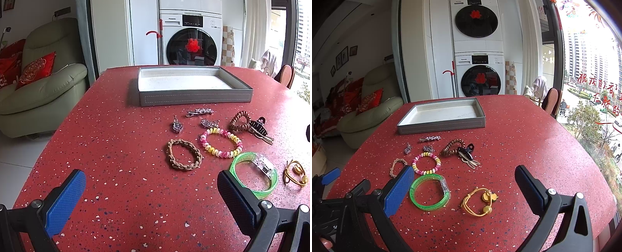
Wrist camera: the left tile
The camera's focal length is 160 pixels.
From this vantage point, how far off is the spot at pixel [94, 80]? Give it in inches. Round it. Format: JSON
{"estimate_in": 48}

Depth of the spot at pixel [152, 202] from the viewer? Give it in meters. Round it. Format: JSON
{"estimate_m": 0.17}

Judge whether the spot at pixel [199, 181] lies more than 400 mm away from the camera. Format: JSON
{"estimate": false}

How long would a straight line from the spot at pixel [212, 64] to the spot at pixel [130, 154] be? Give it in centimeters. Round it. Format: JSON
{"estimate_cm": 147}

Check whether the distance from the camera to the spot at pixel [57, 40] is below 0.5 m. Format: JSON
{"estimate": false}

